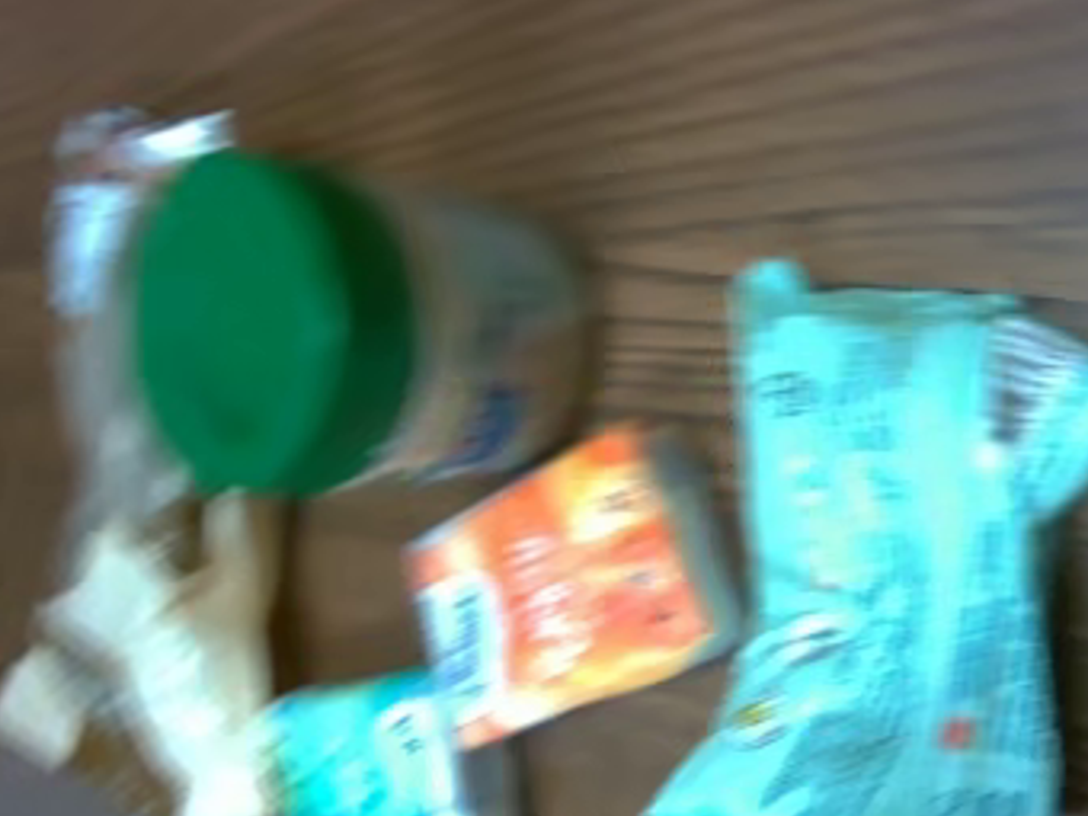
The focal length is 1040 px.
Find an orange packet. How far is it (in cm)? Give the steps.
Pixel: (574, 593)
Edge pixels: (531, 473), (611, 696)
Span in the image = √((611 − 531)² + (696 − 473)²) = 237 px
True span ≈ 5.2 cm
Depth = focal length × true span / span in the image = 1040 × 5.2 / 237 = 22.8 cm
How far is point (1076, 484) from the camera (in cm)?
17.0
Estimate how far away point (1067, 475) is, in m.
0.168
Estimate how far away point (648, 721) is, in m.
0.253
